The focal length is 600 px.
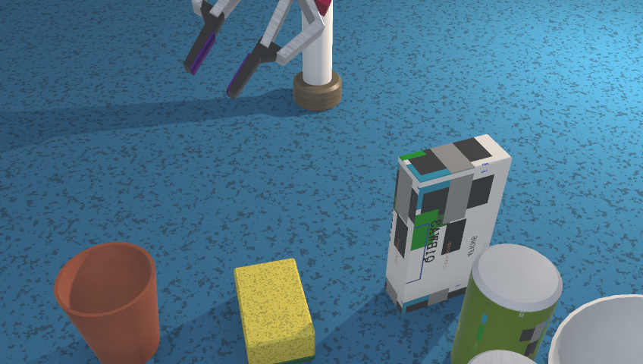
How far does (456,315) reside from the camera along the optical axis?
56.6 centimetres

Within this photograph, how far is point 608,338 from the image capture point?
0.514 meters

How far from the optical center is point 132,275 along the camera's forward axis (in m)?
0.526

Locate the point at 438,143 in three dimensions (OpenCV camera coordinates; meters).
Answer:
(0.151, -0.049, 0.773)

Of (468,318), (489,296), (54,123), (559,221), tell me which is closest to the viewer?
(489,296)

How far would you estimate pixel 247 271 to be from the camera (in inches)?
21.80

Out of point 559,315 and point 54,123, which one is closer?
point 559,315

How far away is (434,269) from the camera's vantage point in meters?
0.539

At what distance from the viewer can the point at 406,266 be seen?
52.5cm

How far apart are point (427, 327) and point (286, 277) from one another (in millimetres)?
139

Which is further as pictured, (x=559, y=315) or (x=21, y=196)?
(x=21, y=196)

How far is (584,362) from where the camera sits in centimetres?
50.4

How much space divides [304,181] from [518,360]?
38.2 centimetres

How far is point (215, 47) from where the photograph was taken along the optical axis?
0.972 metres

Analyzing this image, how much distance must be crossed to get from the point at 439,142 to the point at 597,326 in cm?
32.7

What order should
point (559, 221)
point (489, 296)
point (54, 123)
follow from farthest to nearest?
point (54, 123)
point (559, 221)
point (489, 296)

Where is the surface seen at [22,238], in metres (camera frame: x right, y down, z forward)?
(-0.320, 0.061, 0.641)

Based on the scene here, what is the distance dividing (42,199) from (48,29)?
0.457 metres

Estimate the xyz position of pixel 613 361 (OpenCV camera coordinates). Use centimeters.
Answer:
(25.1, 15.4, 51.3)

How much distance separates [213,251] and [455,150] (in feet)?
0.919

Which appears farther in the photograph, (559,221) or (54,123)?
(54,123)

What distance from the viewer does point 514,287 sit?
17.13 inches

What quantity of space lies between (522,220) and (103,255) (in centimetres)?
43.8
